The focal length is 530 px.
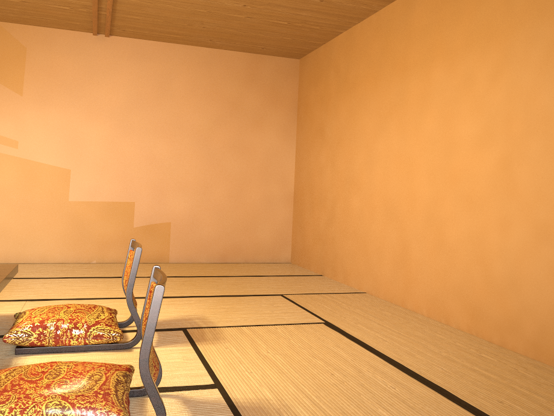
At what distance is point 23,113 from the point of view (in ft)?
18.3

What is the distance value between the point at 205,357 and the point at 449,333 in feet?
5.43

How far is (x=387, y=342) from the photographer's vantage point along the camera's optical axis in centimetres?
318

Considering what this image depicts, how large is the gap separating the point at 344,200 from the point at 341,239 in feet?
1.29

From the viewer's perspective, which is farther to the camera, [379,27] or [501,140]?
[379,27]

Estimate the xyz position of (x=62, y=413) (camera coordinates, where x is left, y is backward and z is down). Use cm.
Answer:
(68, -168, 66)

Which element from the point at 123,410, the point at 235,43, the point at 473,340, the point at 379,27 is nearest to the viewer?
the point at 123,410

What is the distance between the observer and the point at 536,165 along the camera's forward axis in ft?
9.89

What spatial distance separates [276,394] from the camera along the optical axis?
7.47ft

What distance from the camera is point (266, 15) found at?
501 cm

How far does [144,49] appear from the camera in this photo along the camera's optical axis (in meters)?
5.97

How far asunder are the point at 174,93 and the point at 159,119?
336 mm

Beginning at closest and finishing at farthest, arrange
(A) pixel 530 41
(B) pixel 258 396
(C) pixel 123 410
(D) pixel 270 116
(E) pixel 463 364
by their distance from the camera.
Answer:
(C) pixel 123 410
(B) pixel 258 396
(E) pixel 463 364
(A) pixel 530 41
(D) pixel 270 116

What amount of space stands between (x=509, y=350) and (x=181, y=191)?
4.04 m

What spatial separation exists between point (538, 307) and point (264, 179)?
3964mm

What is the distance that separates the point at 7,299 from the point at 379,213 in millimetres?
3027

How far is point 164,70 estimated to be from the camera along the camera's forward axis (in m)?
6.05

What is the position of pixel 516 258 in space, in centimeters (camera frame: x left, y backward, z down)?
(-139, -313, 30)

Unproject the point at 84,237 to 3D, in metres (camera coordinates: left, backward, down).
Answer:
(2.12, -5.83, 0.33)

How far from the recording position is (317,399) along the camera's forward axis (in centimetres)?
224

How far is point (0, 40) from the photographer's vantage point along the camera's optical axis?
549 centimetres

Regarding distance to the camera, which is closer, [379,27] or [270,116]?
[379,27]
